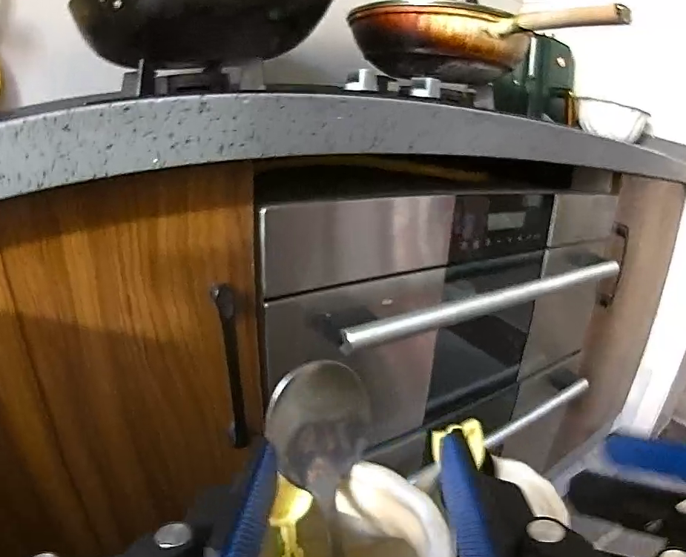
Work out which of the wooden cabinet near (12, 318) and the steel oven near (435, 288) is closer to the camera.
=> The wooden cabinet is in front.
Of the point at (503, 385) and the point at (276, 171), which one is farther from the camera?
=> That's the point at (503, 385).
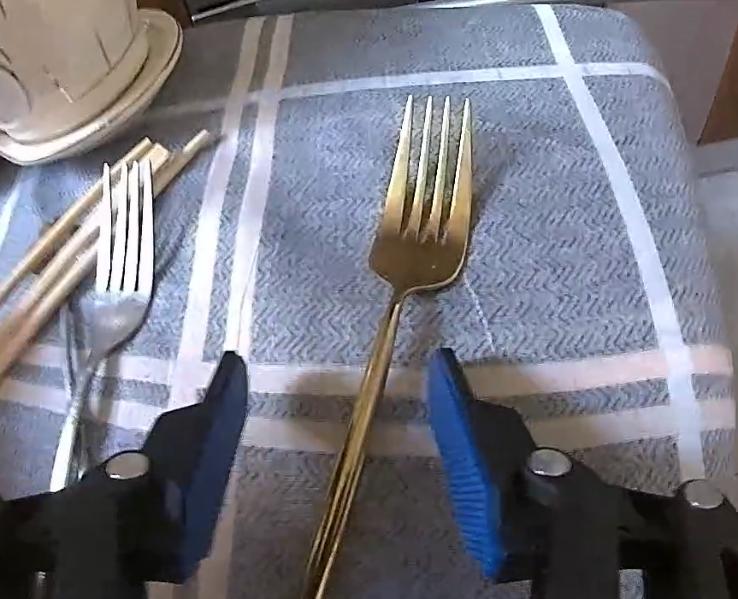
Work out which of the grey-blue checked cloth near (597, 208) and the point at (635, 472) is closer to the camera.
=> The point at (635, 472) is in front.
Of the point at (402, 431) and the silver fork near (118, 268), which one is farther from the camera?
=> That's the silver fork near (118, 268).
